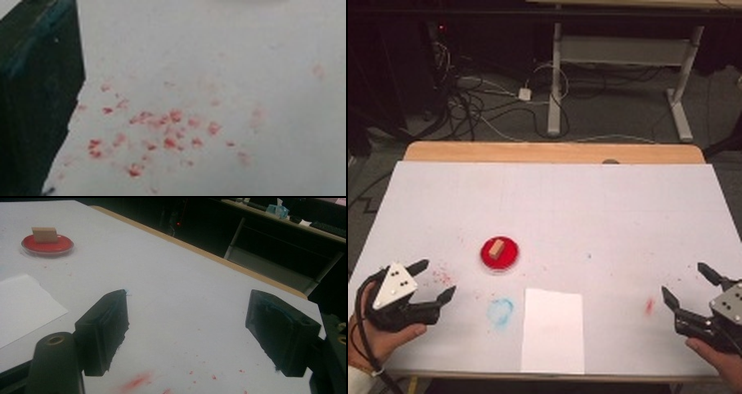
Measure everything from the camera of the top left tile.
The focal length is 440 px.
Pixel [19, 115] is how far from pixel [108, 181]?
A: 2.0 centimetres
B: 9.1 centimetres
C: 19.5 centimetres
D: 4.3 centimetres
B
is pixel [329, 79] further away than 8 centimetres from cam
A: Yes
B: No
A
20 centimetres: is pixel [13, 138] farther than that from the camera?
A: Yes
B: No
B
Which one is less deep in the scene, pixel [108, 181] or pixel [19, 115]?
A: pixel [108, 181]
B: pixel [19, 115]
B
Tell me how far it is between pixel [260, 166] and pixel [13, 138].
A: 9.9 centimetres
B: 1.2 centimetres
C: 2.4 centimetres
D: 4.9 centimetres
A
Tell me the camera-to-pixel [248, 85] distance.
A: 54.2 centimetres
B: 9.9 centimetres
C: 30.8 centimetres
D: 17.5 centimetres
D
